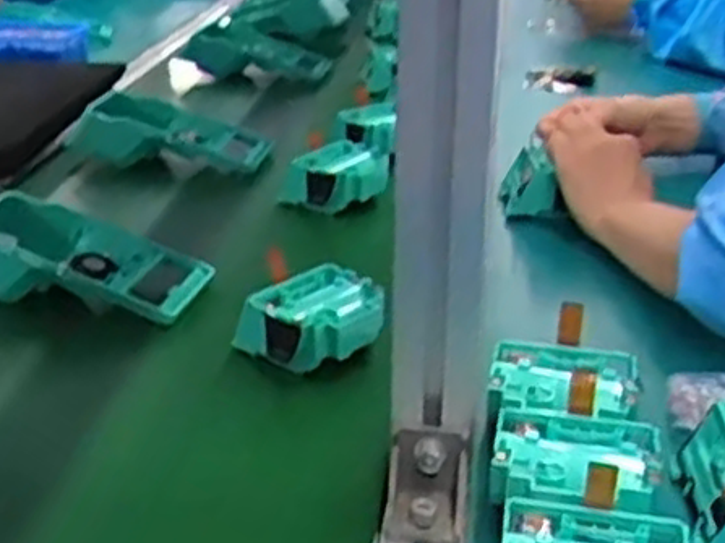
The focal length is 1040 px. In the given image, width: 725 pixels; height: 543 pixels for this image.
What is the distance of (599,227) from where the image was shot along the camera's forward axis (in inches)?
30.41

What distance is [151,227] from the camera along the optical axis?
1031mm

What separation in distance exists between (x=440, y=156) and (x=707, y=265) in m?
0.210

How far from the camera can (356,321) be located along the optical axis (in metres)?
0.622

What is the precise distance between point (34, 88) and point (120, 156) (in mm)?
430

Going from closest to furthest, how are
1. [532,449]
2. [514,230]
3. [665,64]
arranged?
[532,449]
[514,230]
[665,64]

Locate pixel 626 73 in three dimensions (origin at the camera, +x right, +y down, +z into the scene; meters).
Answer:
(0.336, -0.251, 1.354)

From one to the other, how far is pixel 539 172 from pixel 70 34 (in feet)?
2.514

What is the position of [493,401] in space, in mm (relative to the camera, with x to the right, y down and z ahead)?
(67, 66, 533)

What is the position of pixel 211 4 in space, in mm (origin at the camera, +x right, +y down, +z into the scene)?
(-287, -508, 1990)

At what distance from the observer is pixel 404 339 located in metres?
0.519

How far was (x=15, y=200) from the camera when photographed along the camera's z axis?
2.515 ft

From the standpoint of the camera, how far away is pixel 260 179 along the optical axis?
1.019 metres

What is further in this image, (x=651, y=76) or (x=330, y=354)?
(x=651, y=76)

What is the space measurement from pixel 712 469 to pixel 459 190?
0.588 ft

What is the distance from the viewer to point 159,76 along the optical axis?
2.099m

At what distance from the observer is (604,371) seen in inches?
21.44

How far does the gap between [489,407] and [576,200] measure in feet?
1.071

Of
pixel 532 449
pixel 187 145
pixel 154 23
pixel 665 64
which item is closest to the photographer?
pixel 532 449

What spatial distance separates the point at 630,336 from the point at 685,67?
2.324ft

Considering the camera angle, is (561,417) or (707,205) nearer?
(561,417)

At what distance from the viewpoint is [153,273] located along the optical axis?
29.68 inches

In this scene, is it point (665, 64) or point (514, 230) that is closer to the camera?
point (514, 230)
